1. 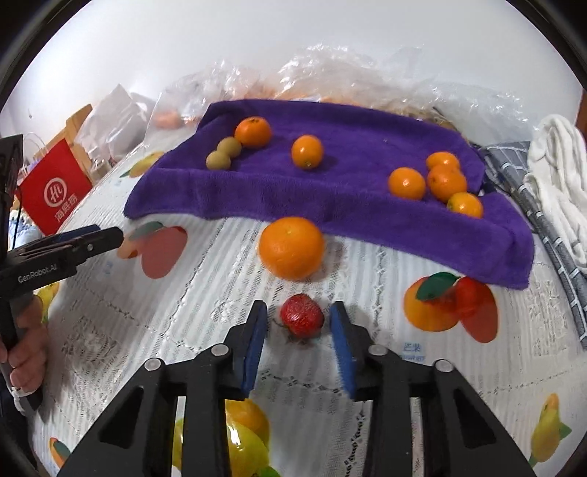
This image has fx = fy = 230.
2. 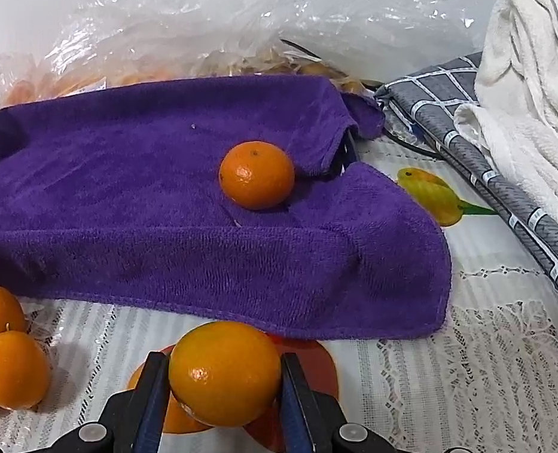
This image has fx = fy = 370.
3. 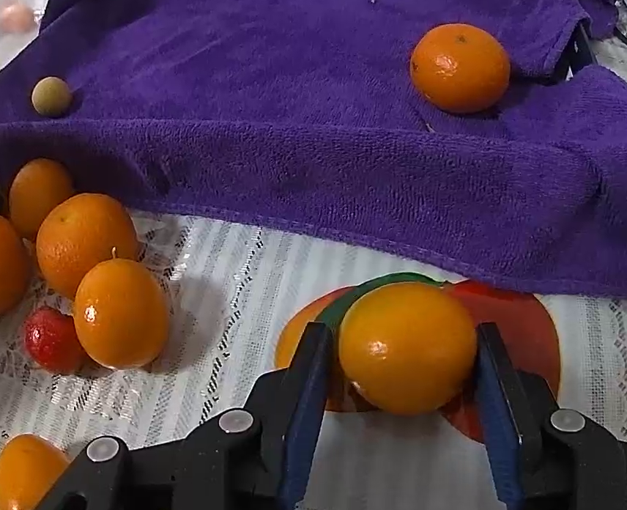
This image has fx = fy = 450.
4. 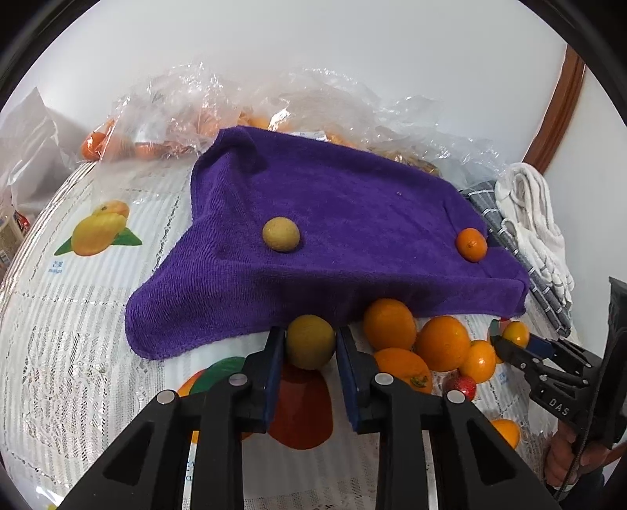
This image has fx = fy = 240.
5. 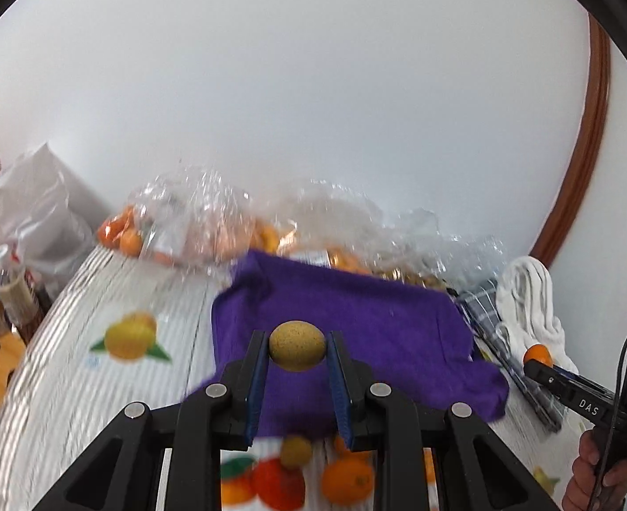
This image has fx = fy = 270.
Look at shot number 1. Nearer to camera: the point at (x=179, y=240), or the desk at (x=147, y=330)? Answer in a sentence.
It looks like the desk at (x=147, y=330) is nearer.

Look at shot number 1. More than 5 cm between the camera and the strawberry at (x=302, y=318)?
Yes

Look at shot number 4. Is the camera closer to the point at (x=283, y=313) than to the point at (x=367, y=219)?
Yes

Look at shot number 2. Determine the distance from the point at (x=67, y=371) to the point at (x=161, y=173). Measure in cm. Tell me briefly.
roughly 14.6 cm

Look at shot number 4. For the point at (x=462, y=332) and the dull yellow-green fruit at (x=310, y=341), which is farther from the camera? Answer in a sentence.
The point at (x=462, y=332) is further away.

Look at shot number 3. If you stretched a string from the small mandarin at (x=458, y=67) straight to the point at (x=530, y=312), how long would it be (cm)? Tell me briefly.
Close to 9.6 cm.

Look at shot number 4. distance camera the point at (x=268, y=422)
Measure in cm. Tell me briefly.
Maybe 6.7 cm.

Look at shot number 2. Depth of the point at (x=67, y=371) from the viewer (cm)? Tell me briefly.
13.0 cm.

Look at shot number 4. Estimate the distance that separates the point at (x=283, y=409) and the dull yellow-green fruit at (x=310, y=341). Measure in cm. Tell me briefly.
3.8 cm

